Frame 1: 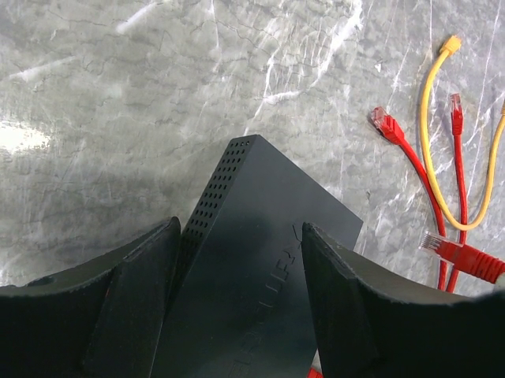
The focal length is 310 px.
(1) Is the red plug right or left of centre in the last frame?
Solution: Right
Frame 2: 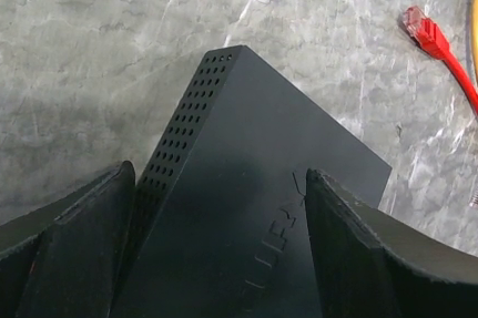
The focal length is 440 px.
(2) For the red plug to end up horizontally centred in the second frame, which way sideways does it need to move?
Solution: Left
